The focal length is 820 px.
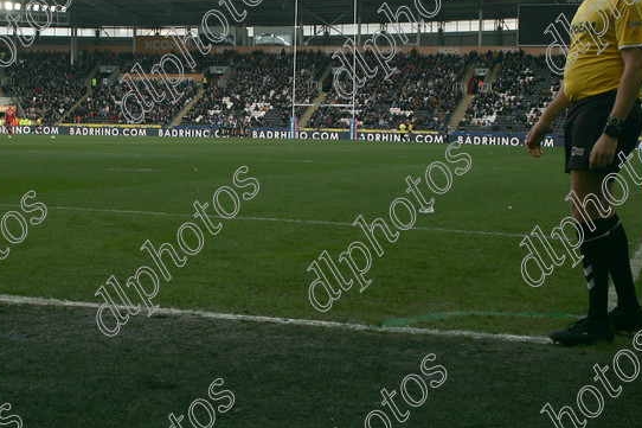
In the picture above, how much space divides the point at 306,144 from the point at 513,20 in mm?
27009

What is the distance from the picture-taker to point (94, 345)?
3.94 meters

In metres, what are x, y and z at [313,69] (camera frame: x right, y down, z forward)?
(-0.58, -10.46, 59.67)

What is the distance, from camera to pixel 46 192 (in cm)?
1253

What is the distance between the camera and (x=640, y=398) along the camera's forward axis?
10.9 feet

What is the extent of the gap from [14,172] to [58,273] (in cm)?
1169

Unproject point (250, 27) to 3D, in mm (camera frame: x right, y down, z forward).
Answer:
(-5673, -14913, 65913)

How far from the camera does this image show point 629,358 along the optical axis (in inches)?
156

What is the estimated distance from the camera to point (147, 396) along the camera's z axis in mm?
3167

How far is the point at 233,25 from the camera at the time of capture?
65.5 m

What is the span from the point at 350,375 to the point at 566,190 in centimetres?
1278

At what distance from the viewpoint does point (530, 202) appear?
42.5 feet

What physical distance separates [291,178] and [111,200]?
581 centimetres

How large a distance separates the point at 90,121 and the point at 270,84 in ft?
43.3

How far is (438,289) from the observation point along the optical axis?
18.7ft

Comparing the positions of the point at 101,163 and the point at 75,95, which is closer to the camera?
the point at 101,163

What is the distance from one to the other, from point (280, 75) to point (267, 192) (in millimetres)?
47999

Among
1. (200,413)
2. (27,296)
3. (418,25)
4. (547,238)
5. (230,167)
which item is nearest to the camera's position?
(200,413)

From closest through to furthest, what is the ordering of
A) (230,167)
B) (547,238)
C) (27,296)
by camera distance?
(27,296), (547,238), (230,167)

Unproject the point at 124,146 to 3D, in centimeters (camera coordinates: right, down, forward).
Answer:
(-780, -269, 3236)

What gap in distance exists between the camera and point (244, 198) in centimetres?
1211

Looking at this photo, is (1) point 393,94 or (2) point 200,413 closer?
(2) point 200,413
